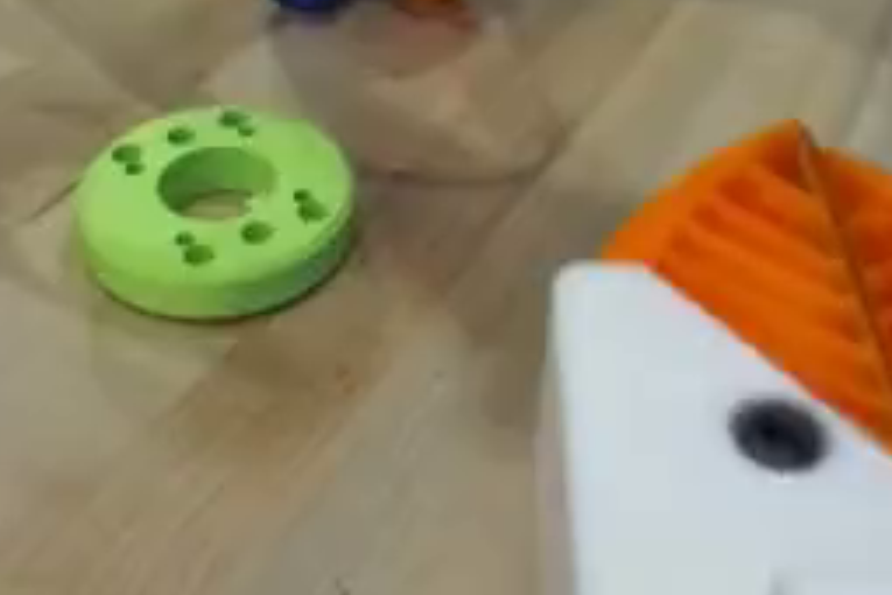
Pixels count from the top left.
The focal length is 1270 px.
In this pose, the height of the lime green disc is 0.022 metres.
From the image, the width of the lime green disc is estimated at 0.083 metres.
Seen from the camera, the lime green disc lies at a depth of 0.421 metres.
